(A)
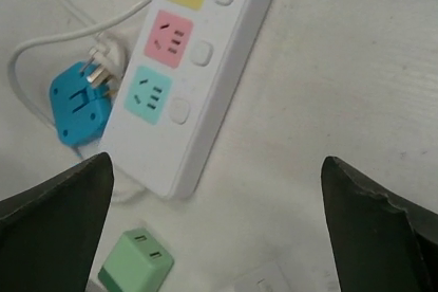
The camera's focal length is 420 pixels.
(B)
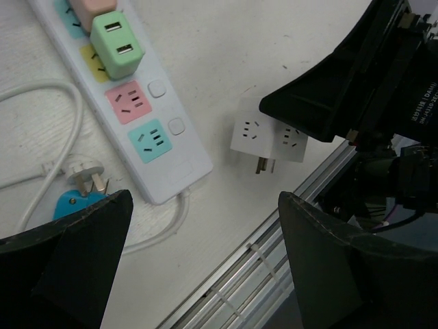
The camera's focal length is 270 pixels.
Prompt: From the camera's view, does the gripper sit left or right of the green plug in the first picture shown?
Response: Right.

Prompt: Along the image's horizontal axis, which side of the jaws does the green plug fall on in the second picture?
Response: Left.

